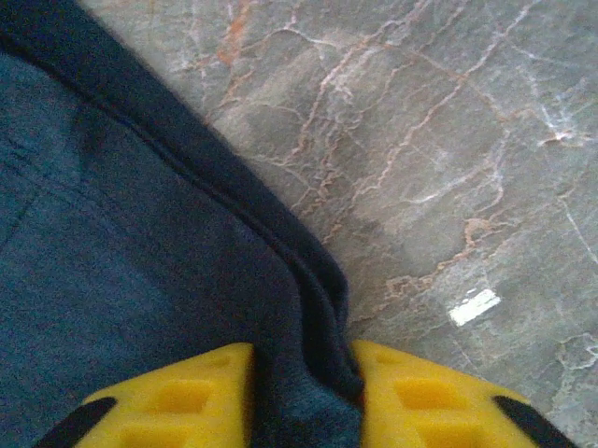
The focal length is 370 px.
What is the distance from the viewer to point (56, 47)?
77mm

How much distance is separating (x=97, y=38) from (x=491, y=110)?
0.088 m

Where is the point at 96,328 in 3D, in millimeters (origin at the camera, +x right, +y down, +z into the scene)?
(-51, 26, 89)

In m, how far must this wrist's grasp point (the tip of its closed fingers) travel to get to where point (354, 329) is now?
0.015

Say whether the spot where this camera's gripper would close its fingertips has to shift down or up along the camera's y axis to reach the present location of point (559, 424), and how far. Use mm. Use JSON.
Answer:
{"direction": "down", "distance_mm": 21}

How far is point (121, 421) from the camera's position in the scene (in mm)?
57

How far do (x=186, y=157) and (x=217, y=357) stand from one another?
0.148ft

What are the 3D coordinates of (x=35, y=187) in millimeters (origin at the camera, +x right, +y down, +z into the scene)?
(-61, -8, 82)

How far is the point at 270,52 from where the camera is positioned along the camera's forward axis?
7.9 centimetres

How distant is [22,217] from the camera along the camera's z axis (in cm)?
8.3

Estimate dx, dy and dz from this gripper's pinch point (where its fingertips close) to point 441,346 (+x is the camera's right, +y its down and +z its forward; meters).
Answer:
(0.036, -0.002, 0.001)

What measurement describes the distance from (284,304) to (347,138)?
1.59 inches

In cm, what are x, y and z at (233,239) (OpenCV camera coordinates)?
(-1.6, 0.4, 8.4)

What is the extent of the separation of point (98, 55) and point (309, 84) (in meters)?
0.046

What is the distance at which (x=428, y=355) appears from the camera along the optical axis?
95 millimetres

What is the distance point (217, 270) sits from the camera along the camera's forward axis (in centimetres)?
8.6

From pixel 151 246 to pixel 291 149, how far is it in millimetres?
40

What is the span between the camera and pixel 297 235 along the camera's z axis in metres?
0.086

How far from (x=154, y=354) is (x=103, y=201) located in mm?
40

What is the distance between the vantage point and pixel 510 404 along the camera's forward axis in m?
0.061

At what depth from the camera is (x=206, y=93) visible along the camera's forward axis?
0.081m

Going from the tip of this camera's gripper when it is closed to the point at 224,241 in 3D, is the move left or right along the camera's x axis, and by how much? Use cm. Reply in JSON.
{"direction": "left", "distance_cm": 1.8}
